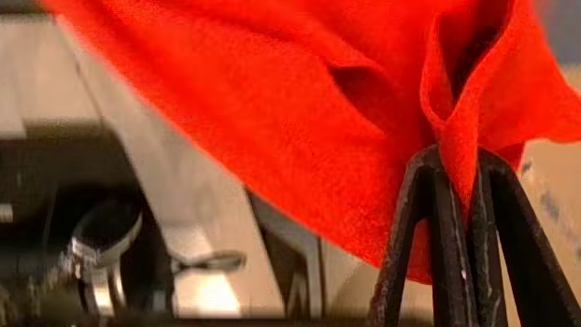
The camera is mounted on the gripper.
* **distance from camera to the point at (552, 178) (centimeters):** 75.2
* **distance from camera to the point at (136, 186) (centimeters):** 57.6
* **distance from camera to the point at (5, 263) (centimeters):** 62.9
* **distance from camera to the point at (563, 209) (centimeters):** 76.1
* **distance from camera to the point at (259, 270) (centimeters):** 62.3
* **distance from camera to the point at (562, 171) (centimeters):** 74.7
